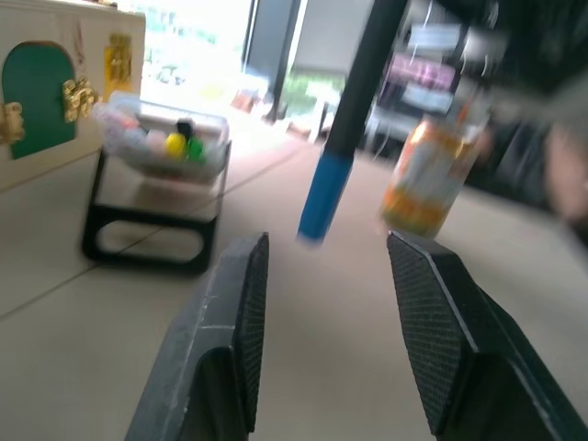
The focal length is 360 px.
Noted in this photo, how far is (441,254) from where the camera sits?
3.02 inches

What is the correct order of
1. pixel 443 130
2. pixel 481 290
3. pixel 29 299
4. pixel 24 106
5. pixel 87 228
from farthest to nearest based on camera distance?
pixel 443 130 > pixel 24 106 > pixel 87 228 > pixel 29 299 > pixel 481 290

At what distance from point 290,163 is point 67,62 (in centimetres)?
25.8

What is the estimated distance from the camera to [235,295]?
2.60 inches

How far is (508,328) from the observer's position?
0.06 meters

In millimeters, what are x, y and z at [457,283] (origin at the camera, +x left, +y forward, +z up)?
(-31, 69, -12)

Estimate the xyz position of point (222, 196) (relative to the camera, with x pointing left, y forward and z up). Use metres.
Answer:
(0.066, 0.334, 0.023)

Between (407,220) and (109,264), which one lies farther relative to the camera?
(407,220)

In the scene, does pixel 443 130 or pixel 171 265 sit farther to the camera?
pixel 443 130

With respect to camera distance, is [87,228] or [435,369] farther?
[87,228]

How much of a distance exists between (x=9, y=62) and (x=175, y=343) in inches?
10.58

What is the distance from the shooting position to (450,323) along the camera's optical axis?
6.4cm

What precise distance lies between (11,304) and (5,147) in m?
0.13

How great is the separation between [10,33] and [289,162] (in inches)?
11.80

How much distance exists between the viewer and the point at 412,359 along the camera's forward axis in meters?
0.08

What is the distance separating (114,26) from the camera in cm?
31.8

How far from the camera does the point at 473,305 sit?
0.212 ft

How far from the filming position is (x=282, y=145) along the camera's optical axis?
52.3 centimetres

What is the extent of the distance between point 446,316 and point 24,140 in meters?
0.31

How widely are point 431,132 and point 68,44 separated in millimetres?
296

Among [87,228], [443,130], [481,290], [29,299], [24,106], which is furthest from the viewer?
[443,130]

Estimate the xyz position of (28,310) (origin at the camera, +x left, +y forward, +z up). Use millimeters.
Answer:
(132, 177, -44)

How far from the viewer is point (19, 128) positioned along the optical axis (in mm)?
255
